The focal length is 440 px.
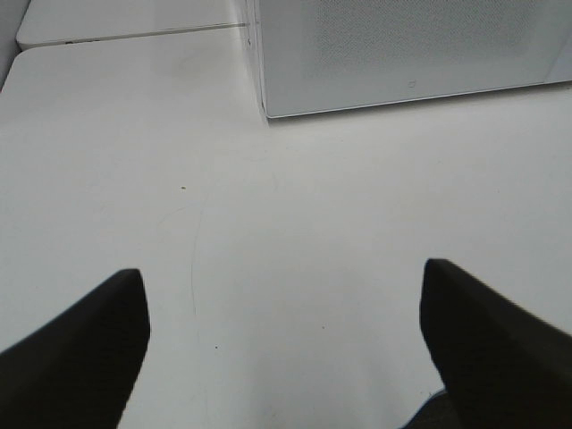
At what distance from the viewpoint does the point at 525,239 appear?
432mm

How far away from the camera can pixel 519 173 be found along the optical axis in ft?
1.601

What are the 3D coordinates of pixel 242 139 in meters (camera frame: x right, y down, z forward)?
(-0.051, -0.068, 0.542)

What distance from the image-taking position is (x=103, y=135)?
21.83 inches

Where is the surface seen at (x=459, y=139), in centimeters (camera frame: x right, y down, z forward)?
(20.8, -6.5, 52.6)

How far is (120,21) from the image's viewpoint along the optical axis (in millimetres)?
728

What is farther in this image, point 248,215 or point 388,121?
point 388,121

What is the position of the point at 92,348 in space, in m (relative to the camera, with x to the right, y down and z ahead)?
(-0.039, 0.031, 0.090)

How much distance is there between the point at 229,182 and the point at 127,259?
5.31 inches

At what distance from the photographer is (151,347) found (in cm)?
37.6

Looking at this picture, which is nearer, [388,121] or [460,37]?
[460,37]

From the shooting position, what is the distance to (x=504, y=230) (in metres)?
0.440

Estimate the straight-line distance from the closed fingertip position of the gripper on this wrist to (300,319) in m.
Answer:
0.278

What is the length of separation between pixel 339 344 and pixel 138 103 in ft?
1.349

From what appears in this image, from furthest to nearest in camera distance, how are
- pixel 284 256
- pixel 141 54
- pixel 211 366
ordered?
pixel 141 54
pixel 284 256
pixel 211 366

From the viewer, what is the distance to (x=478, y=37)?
0.492 meters

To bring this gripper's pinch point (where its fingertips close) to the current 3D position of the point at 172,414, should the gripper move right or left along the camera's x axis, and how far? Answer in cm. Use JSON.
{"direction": "left", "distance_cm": 8.6}

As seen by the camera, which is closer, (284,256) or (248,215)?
(284,256)

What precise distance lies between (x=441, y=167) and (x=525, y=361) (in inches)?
17.64

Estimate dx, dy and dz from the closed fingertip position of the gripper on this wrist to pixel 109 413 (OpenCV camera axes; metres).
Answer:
(-0.038, 0.016, -0.023)

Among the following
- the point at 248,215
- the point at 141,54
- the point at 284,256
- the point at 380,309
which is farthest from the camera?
the point at 141,54

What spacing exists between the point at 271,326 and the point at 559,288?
259 millimetres

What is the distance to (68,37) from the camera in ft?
2.298

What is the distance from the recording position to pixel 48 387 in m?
0.074

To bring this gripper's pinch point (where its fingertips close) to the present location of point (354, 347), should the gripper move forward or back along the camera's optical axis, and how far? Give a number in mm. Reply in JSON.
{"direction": "forward", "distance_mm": 250}

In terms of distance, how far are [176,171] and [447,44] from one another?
1.103 ft

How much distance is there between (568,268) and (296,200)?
26.5cm
